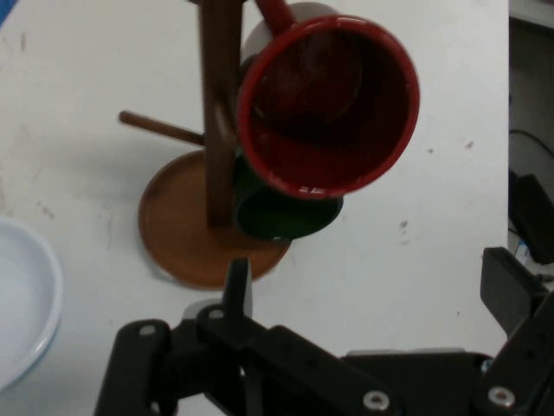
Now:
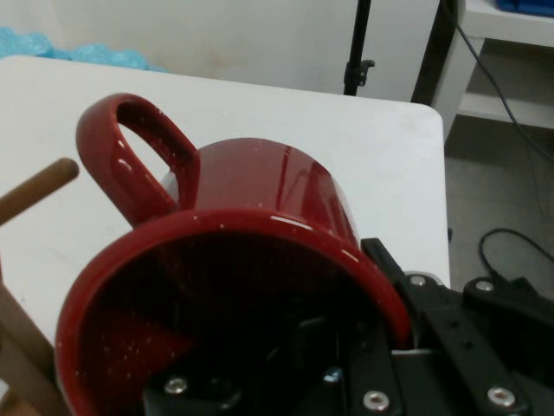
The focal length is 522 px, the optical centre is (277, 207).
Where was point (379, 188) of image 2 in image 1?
[450, 56]
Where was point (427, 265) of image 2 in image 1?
[489, 123]
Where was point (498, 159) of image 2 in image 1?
[520, 66]
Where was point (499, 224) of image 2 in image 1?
[514, 126]
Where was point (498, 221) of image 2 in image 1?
[513, 123]
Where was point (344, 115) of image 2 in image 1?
out of view
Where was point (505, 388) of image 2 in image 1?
on the gripper
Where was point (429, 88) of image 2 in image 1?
out of view
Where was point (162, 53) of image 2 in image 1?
out of view
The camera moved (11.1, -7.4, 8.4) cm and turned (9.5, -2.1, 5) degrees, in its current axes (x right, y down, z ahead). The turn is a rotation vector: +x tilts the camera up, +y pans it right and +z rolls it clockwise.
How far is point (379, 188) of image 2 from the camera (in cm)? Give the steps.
Same point in image 1: (450, 56)
Lens distortion: small
Corrected for the turn = (450, 56) rotated by (-9.5, 2.1, -5) degrees = (455, 130)
Disparity in x = 455 - 379 = 76 px
Pixels from centre = 455 - 277 = 178 px
Depth = (focal length · move right - pixels from centre · move ahead) / disparity = (522 · 11.1 - 178 · 8.4) / 76 = (5794.2 - 1495.2) / 76 = 4299 / 76 = 56.6 cm
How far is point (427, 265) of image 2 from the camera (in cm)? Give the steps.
Same point in image 1: (489, 123)
Lens distortion: small
Corrected for the turn = (489, 123) rotated by (-9.5, 2.1, -5) degrees = (504, 191)
Disparity in x = 504 - 427 = 77 px
Pixels from centre = 504 - 277 = 227 px
Depth = (focal length · move right - pixels from centre · move ahead) / disparity = (522 · 11.1 - 227 · 8.4) / 77 = (5794.2 - 1906.8) / 77 = 3887.4 / 77 = 50.5 cm
